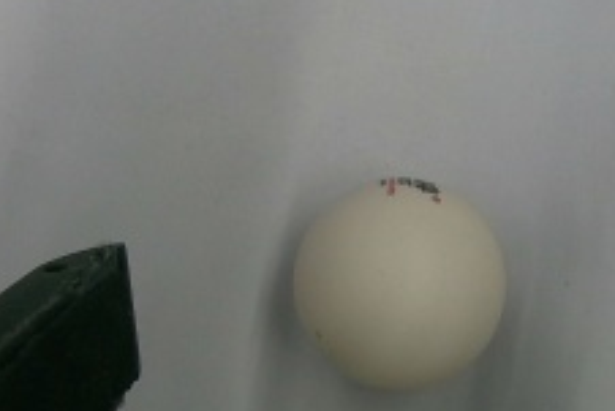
Operator: I'm wondering whether the white ball near (401,273) is less wide than 9 cm.
Options: No | Yes
Robot: Yes
Operator: How far does the camera sit from the white ball near (401,273)?
Options: 10.0 cm | 2.6 cm | 1.4 cm | 5.1 cm
Robot: 10.0 cm
